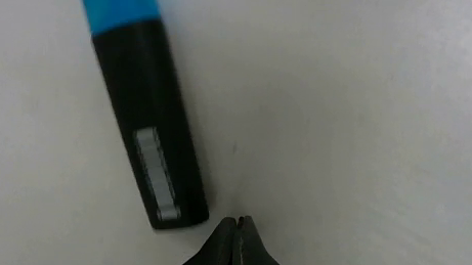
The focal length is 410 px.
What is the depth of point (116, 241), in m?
0.168
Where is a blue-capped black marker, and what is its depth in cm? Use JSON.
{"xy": [129, 36], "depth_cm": 13.1}
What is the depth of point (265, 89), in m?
0.139
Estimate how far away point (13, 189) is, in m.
0.177
